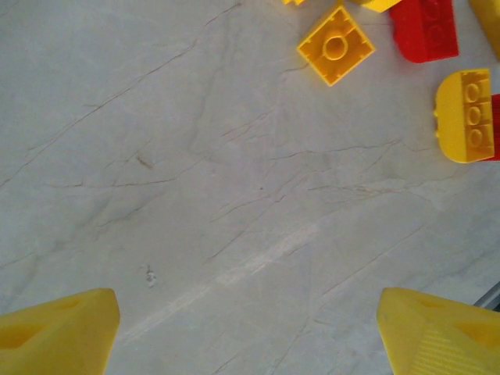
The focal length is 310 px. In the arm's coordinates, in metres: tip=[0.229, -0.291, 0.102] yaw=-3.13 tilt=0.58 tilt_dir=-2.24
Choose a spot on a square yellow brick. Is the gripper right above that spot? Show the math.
Square yellow brick: at (336, 47)
Spot straight below the gripper: (190, 250)
Offset right in the image ≈ 0.082 m
Offset up in the image ≈ 0.116 m
Image right, in the arm's axes = (cos(yaw), sin(yaw)) = (cos(-3.13), sin(-3.13)) = (-1.000, -0.012)
Image up, in the arm's axes = (-sin(yaw), cos(yaw)) = (0.012, -1.000)
Move = offset right × image right + offset up × image up = 0.082 × (-1.000, -0.012) + 0.116 × (0.012, -1.000) = (-0.081, -0.117) m
Goal = tip + move = (0.229, -0.291) + (-0.081, -0.117) = (0.148, -0.408) m
Length of the move = √((-0.081)² + (-0.117)²) = 0.142 m
Lined up (within 0.02 m)? 0.142 ≥ 0.02, so no
